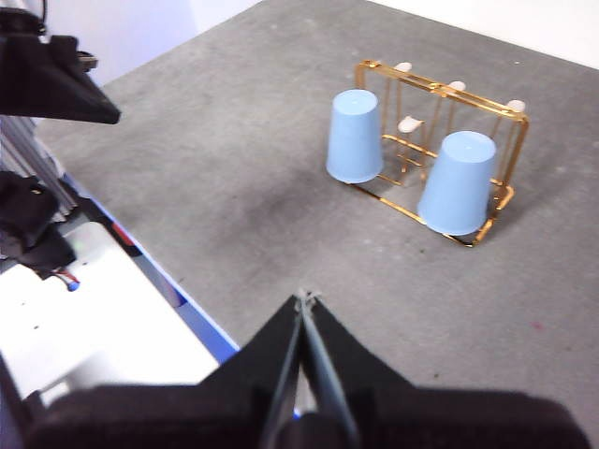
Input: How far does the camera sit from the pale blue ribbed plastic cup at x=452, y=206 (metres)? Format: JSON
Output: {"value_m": 0.494}
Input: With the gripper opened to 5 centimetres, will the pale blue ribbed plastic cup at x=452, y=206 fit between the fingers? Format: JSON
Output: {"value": false}
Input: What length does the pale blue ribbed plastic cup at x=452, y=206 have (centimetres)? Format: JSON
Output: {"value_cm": 12.6}
